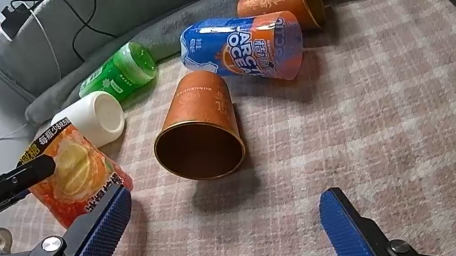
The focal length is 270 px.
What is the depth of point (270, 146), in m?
0.228
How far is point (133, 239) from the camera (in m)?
0.239
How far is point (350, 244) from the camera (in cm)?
7.8
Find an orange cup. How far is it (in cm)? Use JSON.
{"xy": [198, 143], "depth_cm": 25.7}
